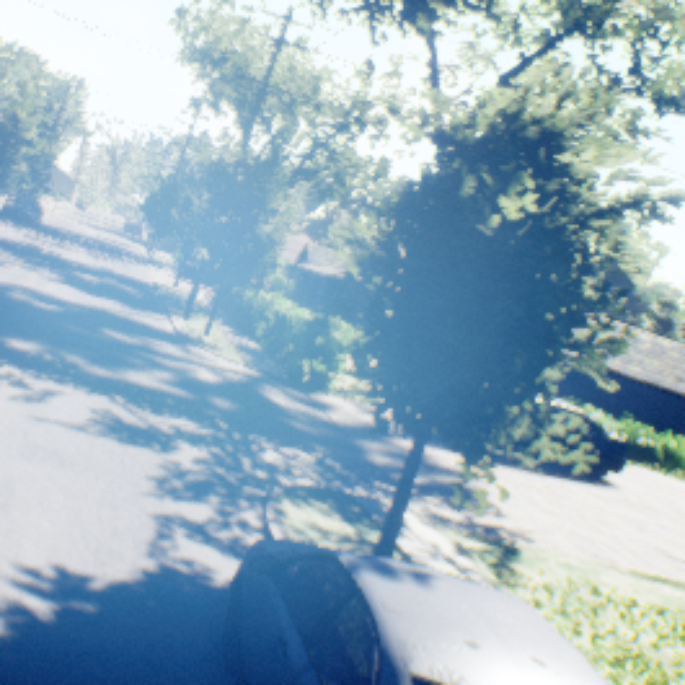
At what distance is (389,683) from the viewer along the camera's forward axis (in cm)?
493

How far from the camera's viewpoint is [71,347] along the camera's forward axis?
57.5 feet

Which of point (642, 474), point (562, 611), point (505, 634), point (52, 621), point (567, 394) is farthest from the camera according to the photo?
point (567, 394)

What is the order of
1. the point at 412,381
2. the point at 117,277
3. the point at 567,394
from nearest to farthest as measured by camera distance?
the point at 412,381
the point at 117,277
the point at 567,394

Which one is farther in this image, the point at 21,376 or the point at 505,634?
the point at 21,376

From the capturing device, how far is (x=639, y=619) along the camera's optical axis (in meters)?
14.0

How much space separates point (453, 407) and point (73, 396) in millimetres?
7113

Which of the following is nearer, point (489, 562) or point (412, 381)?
point (412, 381)

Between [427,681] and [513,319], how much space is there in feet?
16.1

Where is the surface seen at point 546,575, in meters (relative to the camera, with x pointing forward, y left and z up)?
(14.86, -2.91, -3.35)

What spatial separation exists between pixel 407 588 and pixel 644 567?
39.1 feet

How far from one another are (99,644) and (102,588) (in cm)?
96

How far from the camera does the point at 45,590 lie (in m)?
7.29

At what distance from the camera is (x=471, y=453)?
1096cm

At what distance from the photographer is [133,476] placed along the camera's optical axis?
1108 cm

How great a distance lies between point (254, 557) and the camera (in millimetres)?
6734

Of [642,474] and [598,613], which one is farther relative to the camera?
[642,474]

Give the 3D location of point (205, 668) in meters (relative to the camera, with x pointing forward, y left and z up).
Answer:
(7.36, 1.19, -2.56)

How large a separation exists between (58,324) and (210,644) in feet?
44.1

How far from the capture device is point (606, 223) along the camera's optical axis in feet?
31.6

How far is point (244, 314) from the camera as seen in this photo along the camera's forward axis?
3597cm

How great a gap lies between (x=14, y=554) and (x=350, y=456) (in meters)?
10.7

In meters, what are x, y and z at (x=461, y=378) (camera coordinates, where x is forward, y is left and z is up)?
(9.36, -1.14, -0.29)
